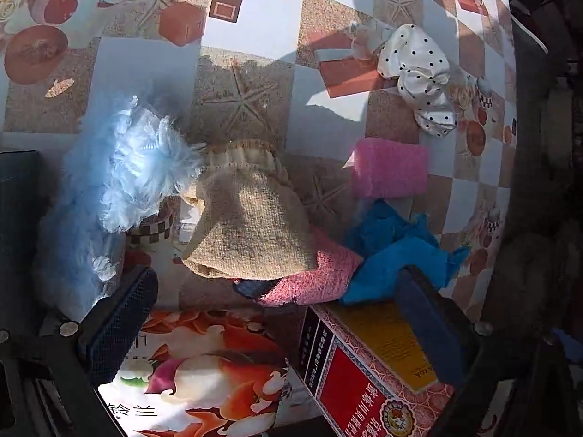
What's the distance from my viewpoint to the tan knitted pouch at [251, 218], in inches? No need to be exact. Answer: About 5 in
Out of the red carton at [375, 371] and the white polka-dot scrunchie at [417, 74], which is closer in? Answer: The red carton
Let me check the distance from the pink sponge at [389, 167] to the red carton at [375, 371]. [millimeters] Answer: About 142 mm
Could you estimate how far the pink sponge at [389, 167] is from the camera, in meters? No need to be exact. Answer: About 0.20 m
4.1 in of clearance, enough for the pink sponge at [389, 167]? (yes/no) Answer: Yes
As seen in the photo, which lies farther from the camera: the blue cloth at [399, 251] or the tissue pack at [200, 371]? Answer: The blue cloth
